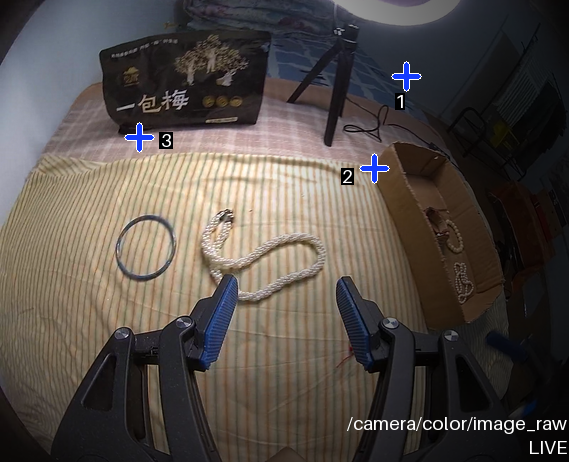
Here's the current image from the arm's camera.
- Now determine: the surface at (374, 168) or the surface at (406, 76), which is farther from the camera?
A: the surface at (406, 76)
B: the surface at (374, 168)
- A
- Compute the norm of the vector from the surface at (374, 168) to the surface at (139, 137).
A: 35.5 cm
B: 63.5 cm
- A
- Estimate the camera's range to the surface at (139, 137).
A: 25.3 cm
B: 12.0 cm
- A
